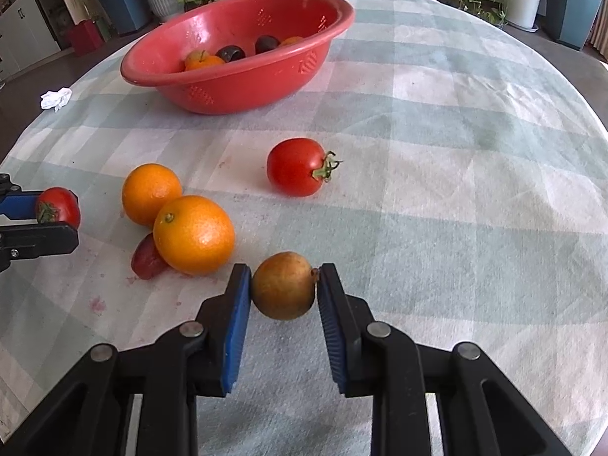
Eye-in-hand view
<question>In a Cartesian frame with y pointing up over the image, would subtracting the y of the white tissue from the y of the small round brownish-yellow fruit at pixel 282,282 give a negative or positive number?</question>
<answer>Negative</answer>
<question>If each object's y is its pixel distance from the top edge of the image, which is farther from zero, the white tissue or the small round brownish-yellow fruit at pixel 282,282?</question>
<answer>The small round brownish-yellow fruit</answer>
<question>Which side of the small round brownish-yellow fruit at pixel 282,282 is the midpoint between the white tissue and the small round brownish-yellow fruit at pixel 282,282, left or right?</question>
<answer>Left</answer>
<question>Suppose a caption reads 'the small round brownish-yellow fruit at pixel 282,282 appears on the right side of the white tissue'. Is the caption correct?</question>
<answer>Yes</answer>
